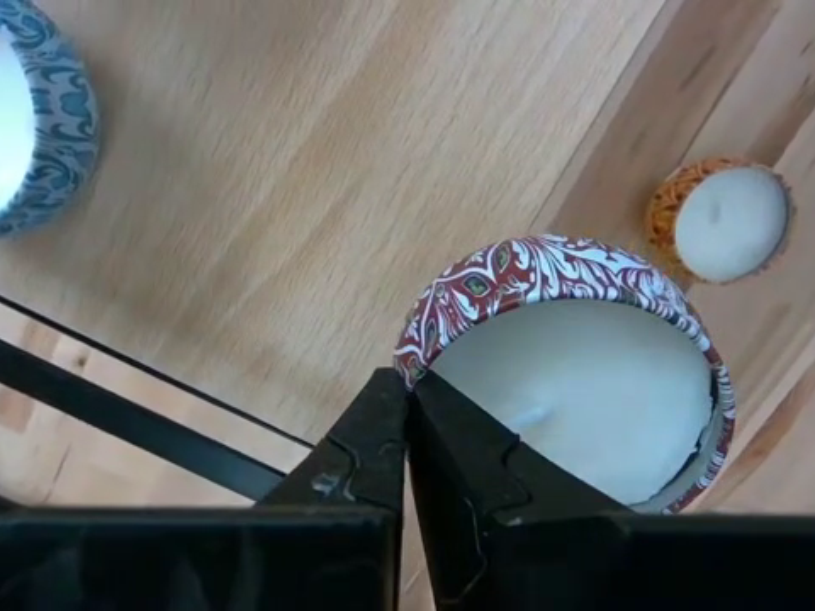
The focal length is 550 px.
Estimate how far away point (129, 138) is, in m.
0.153
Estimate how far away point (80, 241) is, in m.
0.161
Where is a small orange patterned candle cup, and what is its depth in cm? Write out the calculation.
Position in the image: (720, 209)
Endpoints: (719, 158), (719, 282)
Apparent size = 282 - 158 = 124 px
Actual size ≈ 6.1 cm
Distance from the camera = focal length × actual size / apparent size = 550 × 6.1 / 124 = 27.1 cm
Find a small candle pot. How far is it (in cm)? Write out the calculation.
Position in the image: (581, 357)
Endpoints: (438, 277), (730, 433)
Apparent size = √((730 - 438)² + (433 - 277)²) = 331 px
Actual size ≈ 6.8 cm
Distance from the camera = focal length × actual size / apparent size = 550 × 6.8 / 331 = 11.3 cm
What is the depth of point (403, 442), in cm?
7.6
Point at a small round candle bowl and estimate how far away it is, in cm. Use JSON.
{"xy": [537, 274], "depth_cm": 9.9}
